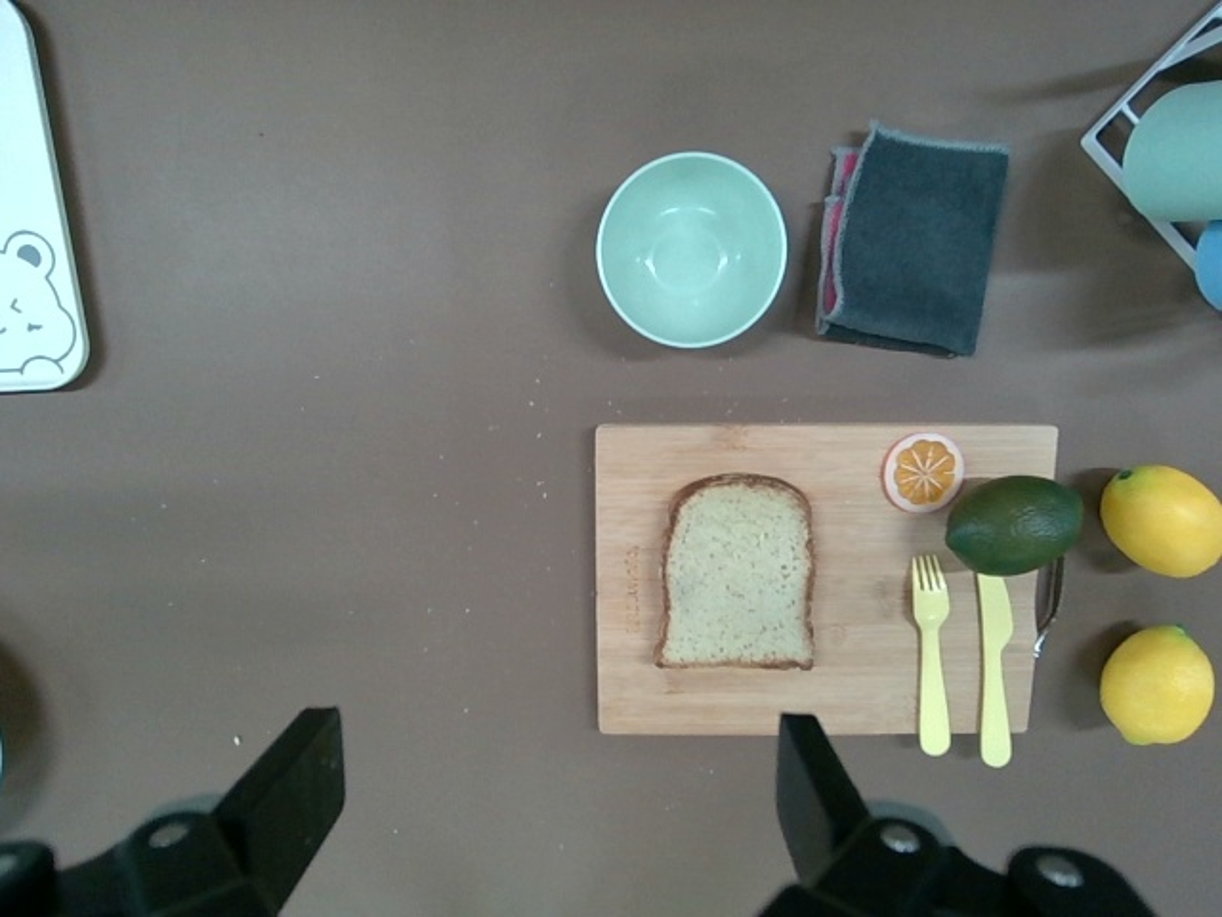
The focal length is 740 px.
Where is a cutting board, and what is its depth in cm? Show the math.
Position in the image: (860, 688)
Opposite edges: (826, 425), (826, 728)
Size in the image = 728 − 425 = 303 px
Physical size ≈ 23.5 cm
Depth = focal length × physical size ÷ size in the image = 740 × 23.5 ÷ 303 = 57.4 cm
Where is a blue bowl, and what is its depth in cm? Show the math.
Position in the image: (694, 247)
Opposite edges: (623, 318), (760, 182)
Size in the image = √((760 − 623)² + (318 − 182)²) = 193 px
Physical size ≈ 11.9 cm
Depth = focal length × physical size ÷ size in the image = 740 × 11.9 ÷ 193 = 45.6 cm
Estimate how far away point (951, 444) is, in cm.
52.1
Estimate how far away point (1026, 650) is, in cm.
54.9
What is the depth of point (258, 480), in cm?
55.3
